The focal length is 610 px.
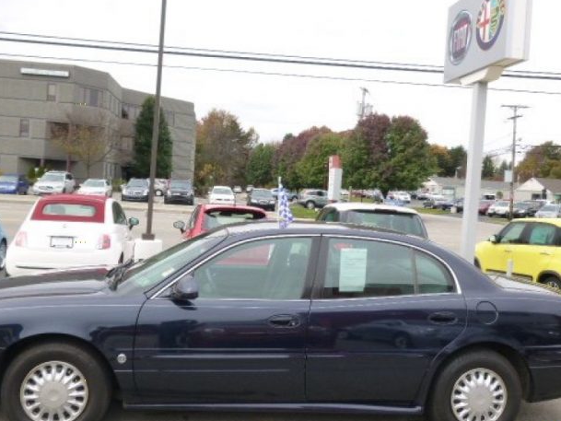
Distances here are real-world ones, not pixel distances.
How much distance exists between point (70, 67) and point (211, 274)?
5773 cm

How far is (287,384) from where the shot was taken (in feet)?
13.8

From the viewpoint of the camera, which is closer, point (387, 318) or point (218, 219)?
point (387, 318)

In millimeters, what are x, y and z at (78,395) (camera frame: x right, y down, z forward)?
(-1341, 1230, 4059)

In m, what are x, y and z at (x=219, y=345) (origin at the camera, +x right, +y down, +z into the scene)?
(-0.41, 0.91, 4.13)

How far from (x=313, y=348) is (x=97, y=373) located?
1453 millimetres

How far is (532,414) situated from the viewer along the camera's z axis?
16.9 ft

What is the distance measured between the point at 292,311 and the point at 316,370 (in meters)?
0.43

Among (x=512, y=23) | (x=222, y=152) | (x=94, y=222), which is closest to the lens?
(x=94, y=222)

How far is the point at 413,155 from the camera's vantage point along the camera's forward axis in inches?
1693

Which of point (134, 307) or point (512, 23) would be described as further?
point (512, 23)

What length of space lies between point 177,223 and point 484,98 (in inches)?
291

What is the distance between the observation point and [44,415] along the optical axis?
4.07 metres

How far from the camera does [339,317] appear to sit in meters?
4.26

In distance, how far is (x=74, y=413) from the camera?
4.07m

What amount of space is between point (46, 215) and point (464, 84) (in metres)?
10.0

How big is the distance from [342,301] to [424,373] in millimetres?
760

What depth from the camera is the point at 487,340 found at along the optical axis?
4.42 meters

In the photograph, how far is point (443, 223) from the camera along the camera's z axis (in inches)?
1548

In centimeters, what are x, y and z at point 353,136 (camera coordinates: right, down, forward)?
(539, -547, 4549)

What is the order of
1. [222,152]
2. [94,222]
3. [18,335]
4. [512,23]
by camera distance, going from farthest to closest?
1. [222,152]
2. [512,23]
3. [94,222]
4. [18,335]

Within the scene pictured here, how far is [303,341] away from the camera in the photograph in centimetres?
419

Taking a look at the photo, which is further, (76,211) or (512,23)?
(512,23)
